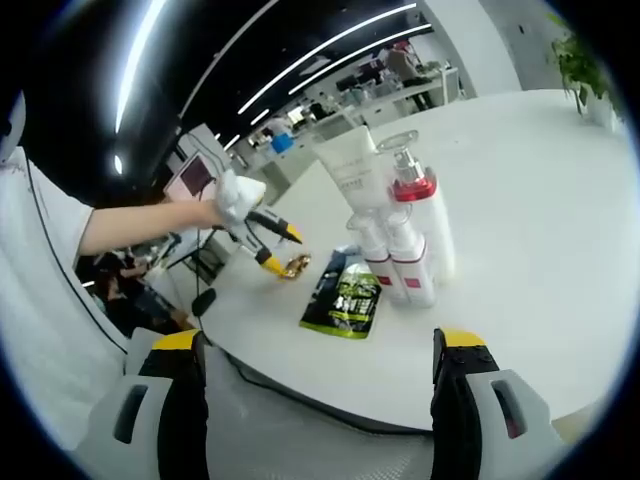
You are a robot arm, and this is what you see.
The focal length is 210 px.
Quick one: depth of pixel (387, 281) in millimetres? Leave out the unit.
200
Compute the norm of the vector from pixel (380, 78) to pixel (219, 335). I need it in millimetres. Leave out the unit.
4824
Give me the depth of pixel (396, 353). I need it in millimetres. Leave out the unit.
185
